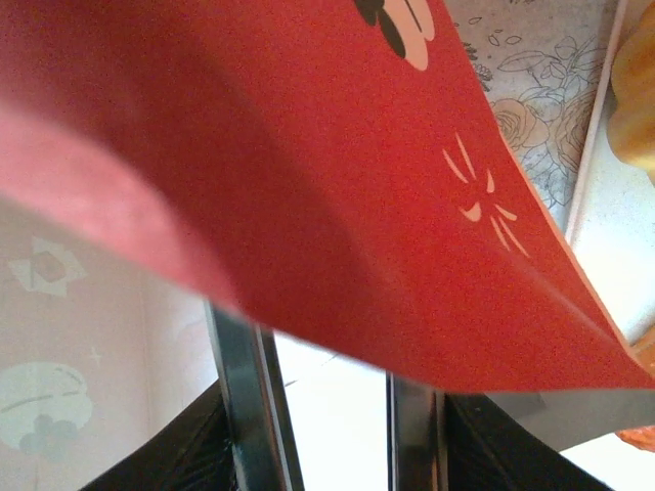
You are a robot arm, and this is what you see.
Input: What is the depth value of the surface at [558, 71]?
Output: 18.2 centimetres
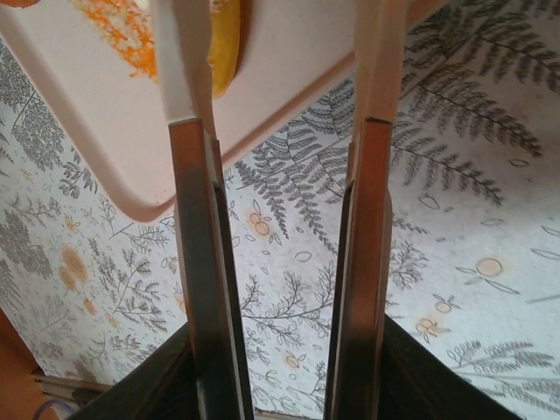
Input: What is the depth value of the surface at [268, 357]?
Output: 22.8 centimetres
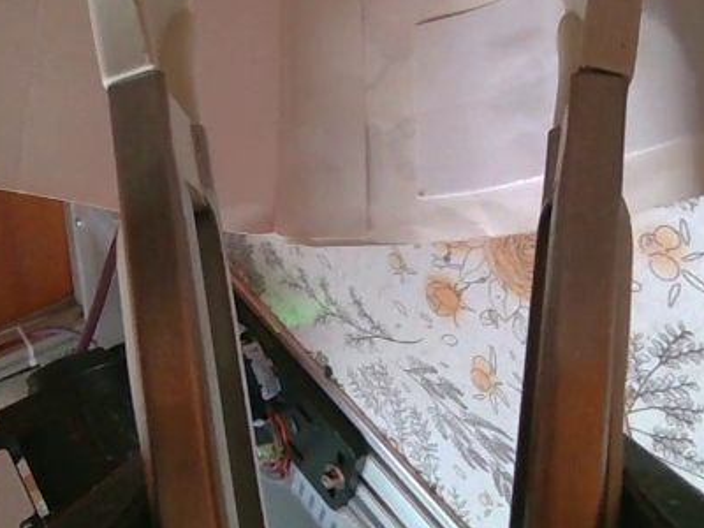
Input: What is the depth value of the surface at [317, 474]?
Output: 42.0 centimetres
